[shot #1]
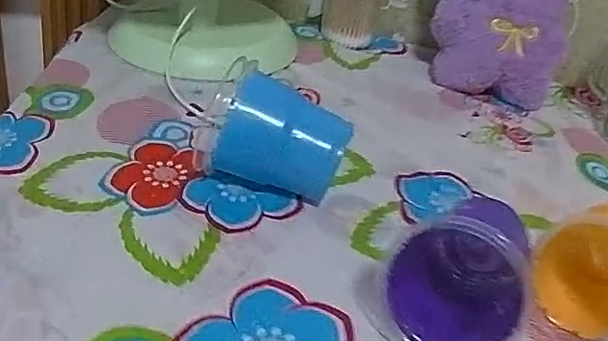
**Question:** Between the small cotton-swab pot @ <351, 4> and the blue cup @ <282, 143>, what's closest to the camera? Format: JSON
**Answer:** {"value": "blue cup"}

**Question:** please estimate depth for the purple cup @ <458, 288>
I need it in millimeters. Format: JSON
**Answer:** {"value_mm": 284}

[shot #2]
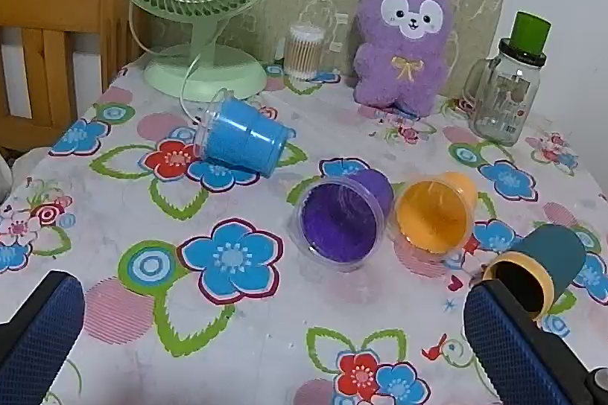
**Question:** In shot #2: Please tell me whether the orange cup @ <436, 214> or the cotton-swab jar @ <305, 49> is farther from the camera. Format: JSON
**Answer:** {"value": "cotton-swab jar"}

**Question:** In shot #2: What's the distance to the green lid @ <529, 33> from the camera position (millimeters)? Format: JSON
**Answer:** {"value_mm": 530}

